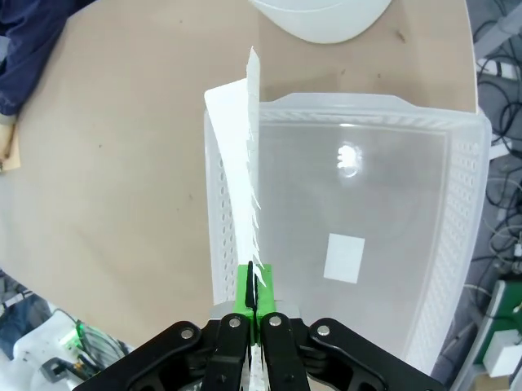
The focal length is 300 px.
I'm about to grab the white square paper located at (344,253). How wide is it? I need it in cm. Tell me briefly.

It's about 3.4 cm across.

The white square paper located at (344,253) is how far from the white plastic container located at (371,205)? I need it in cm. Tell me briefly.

About 5.6 cm apart.

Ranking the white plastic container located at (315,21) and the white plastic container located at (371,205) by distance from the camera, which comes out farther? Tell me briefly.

I think the white plastic container located at (371,205).

